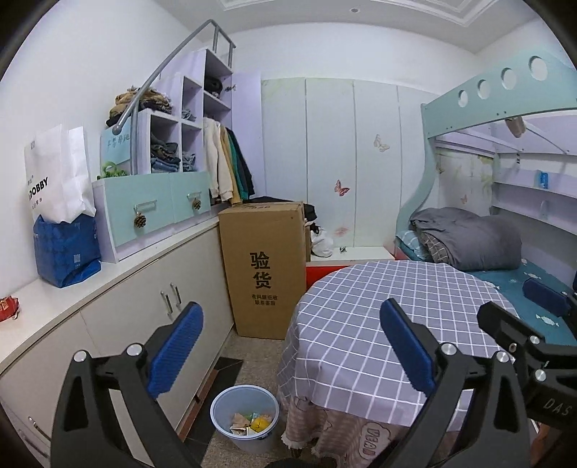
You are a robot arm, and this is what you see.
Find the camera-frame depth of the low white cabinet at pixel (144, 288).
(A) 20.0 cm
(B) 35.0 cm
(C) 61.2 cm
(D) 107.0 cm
C
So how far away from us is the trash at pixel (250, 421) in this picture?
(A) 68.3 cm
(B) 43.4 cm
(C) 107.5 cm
A
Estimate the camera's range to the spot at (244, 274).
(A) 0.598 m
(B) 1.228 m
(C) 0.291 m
B
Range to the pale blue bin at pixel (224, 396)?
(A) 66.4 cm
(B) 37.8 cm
A
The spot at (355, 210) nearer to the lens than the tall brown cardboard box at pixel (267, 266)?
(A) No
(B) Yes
A
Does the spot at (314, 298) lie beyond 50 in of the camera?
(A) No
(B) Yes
A
